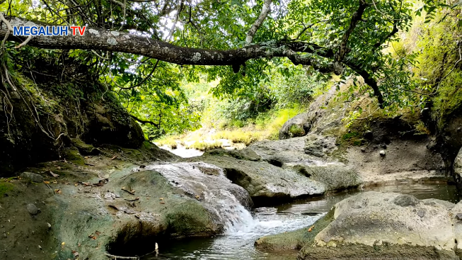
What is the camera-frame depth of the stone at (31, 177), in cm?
387.5
